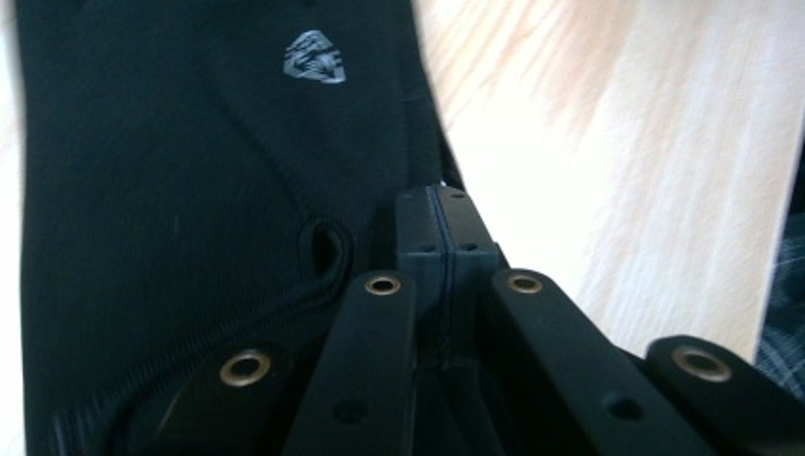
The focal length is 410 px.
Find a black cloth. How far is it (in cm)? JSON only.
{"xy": [223, 158], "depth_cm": 10.4}
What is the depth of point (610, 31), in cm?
15.6
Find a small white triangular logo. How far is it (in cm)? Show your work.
Pixel: (314, 61)
Opposite edges: (285, 57), (340, 57)
Apparent span = 340 - 285 = 55 px
Actual span ≈ 1.6 cm
Distance from the camera = focal length · actual span / apparent span = 410 · 1.6 / 55 = 11.9 cm
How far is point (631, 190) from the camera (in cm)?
14.1
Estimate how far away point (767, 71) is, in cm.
16.8
